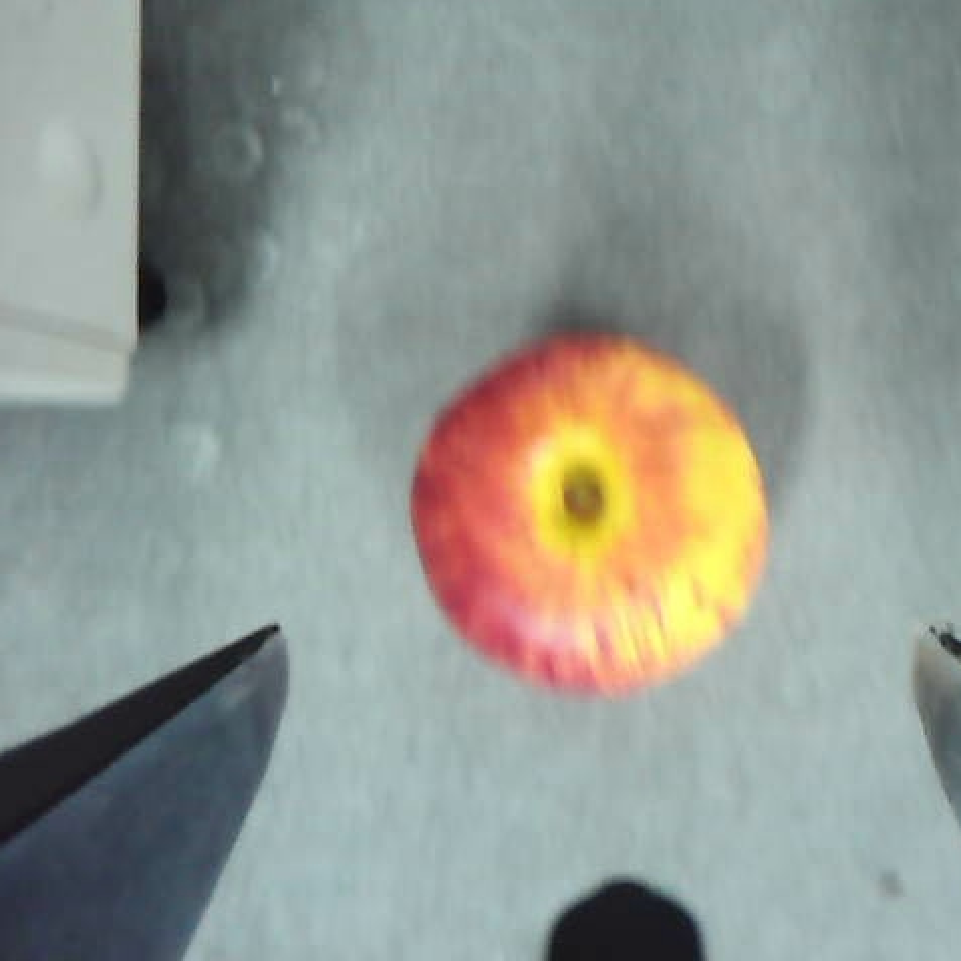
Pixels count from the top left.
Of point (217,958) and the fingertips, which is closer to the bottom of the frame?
point (217,958)

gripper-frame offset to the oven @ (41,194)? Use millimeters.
111 mm to the left, 59 mm up, 70 mm forward

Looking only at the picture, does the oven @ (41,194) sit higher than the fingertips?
yes

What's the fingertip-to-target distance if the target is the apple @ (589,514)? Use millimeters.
roughly 48 mm

